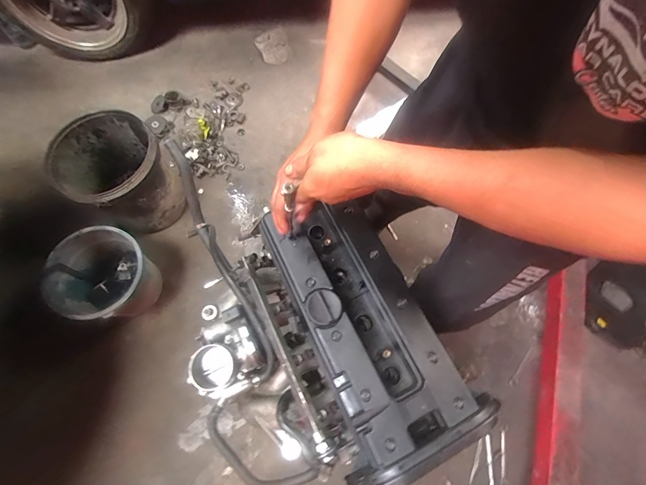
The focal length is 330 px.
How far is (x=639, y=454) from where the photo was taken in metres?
1.027

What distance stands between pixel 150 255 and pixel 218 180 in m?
0.385

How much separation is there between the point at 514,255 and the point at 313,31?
4.784 feet

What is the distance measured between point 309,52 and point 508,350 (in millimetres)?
1480

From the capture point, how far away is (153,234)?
3.827ft

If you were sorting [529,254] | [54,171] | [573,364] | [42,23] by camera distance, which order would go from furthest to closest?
[42,23], [54,171], [573,364], [529,254]

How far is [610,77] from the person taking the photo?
0.178 metres

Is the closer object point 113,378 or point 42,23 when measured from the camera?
point 113,378

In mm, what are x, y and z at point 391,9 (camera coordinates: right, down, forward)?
(76, -257, 365)

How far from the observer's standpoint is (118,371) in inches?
42.03

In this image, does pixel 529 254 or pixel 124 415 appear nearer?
pixel 529 254

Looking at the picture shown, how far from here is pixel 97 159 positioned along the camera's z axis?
1.111m

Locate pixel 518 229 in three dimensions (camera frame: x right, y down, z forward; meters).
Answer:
(0.153, -0.010, 0.260)

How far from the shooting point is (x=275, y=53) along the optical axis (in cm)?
154.9

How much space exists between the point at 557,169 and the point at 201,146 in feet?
4.409

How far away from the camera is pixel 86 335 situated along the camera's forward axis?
1.071 meters

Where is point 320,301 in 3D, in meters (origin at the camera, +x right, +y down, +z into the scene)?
(-0.005, 0.093, 0.523)

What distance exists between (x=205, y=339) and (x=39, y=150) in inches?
55.17

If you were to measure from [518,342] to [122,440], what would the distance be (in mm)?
1295

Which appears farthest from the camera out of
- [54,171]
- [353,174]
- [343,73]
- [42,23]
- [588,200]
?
[42,23]

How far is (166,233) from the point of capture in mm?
1183

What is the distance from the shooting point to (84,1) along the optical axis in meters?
1.326

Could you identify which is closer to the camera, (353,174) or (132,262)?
(353,174)
